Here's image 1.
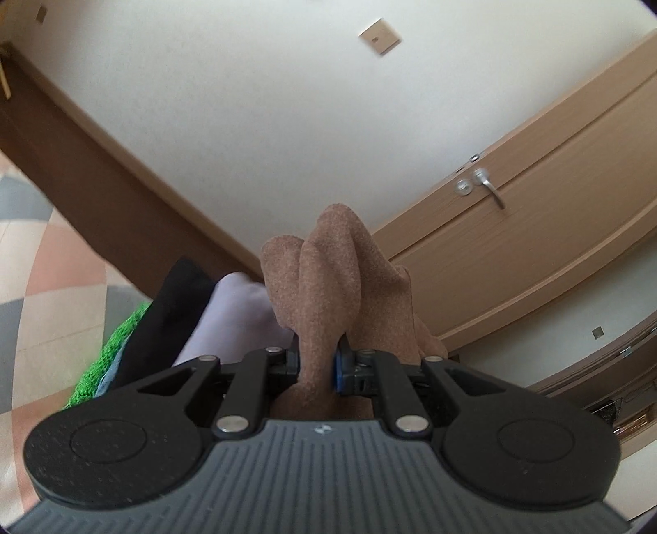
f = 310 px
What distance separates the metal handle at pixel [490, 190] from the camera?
approximately 83.9 centimetres
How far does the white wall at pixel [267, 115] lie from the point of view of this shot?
approximately 91.7 centimetres
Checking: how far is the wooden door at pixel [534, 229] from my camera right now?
approximately 91.3 centimetres
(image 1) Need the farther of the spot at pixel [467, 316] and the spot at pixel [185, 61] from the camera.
the spot at pixel [467, 316]
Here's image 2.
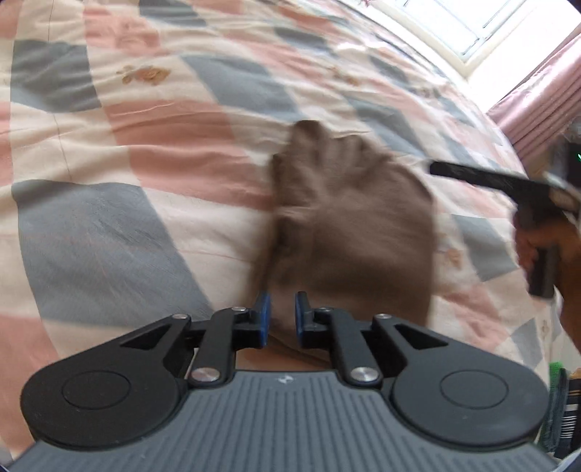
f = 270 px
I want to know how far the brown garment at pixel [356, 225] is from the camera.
approximately 23.0 centimetres
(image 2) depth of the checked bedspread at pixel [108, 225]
approximately 18.1 centimetres
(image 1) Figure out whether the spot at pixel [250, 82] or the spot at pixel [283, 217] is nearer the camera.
the spot at pixel [250, 82]
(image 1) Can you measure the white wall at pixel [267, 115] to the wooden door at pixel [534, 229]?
approximately 100.7 centimetres
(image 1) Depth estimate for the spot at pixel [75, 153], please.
approximately 94.3 centimetres
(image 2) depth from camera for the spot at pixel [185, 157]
approximately 25.1 centimetres
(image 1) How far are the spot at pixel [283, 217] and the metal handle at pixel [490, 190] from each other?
approximately 75.6 centimetres
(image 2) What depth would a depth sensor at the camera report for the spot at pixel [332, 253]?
approximately 20.8 centimetres
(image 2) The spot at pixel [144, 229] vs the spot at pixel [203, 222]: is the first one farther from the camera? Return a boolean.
false
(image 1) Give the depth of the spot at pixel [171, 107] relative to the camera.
approximately 91.0 centimetres
